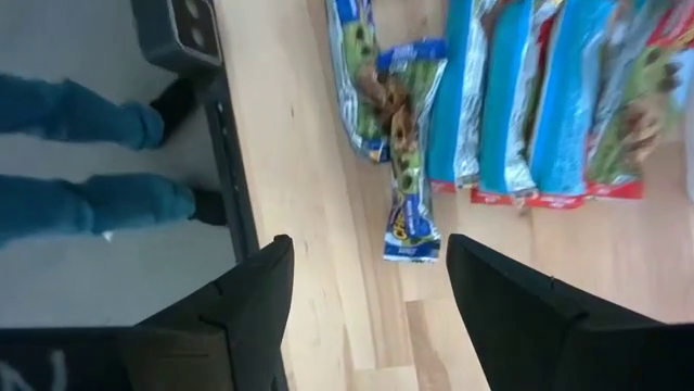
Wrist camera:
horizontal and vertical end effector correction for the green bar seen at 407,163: Right 0.9 inches, then up 0.0 inches
